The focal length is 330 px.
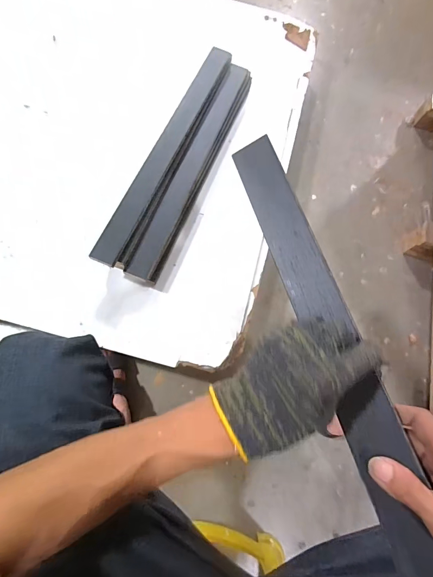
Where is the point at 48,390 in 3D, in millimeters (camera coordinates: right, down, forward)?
(-161, 97, 313)

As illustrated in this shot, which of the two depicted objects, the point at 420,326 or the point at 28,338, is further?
the point at 420,326

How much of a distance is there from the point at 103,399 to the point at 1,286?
510 millimetres

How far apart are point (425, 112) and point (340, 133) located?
1.028 ft

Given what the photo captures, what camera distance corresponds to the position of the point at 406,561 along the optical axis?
26.8 cm

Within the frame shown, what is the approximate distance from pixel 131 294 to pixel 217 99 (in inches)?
22.36

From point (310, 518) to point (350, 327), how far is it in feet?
2.131

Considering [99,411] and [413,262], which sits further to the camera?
[413,262]

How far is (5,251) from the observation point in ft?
2.465

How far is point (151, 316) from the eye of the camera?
0.727m

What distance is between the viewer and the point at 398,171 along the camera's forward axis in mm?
1134

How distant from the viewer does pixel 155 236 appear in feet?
2.402

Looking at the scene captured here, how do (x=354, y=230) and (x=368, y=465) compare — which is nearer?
(x=368, y=465)

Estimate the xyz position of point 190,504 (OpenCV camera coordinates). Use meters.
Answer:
(-0.058, 0.473, 0.718)

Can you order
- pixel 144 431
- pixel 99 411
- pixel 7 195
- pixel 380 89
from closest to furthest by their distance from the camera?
pixel 144 431, pixel 99 411, pixel 7 195, pixel 380 89

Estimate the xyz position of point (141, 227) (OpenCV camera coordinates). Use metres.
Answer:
(-0.164, -0.133, 0.715)

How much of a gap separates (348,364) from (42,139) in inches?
37.80

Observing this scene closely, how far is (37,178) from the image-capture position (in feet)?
2.748

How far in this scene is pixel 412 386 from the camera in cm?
88.1

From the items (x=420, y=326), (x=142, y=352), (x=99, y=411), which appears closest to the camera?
(x=99, y=411)

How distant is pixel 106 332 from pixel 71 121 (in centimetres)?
61.9

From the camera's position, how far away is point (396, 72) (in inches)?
53.08

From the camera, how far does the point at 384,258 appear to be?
98.8cm
